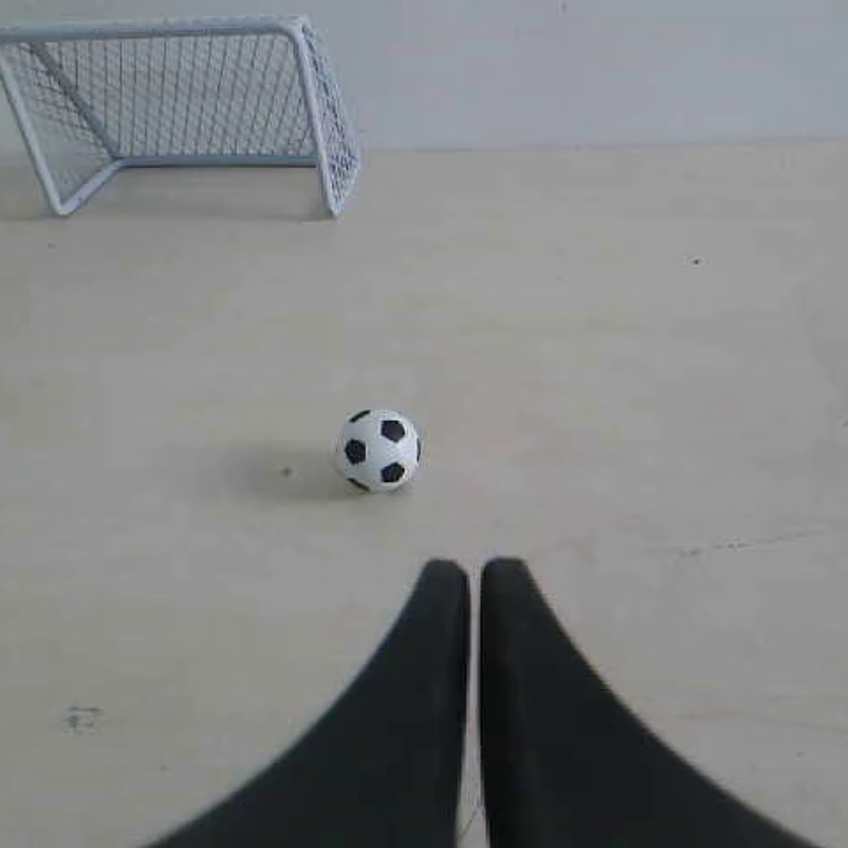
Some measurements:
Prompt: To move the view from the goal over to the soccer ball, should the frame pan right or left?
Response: right

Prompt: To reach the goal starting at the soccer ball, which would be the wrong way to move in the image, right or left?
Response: right

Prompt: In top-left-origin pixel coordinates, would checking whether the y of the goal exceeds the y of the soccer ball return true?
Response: no

